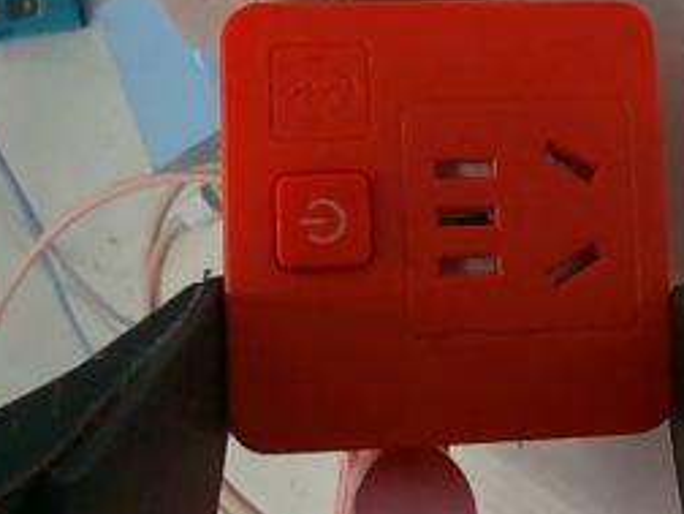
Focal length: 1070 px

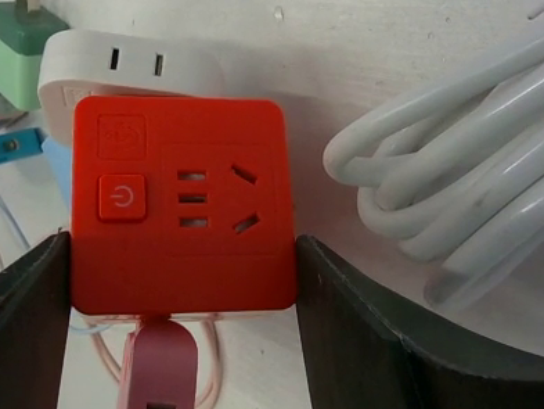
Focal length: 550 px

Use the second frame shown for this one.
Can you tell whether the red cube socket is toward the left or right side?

Left.

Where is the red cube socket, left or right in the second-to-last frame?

Right.

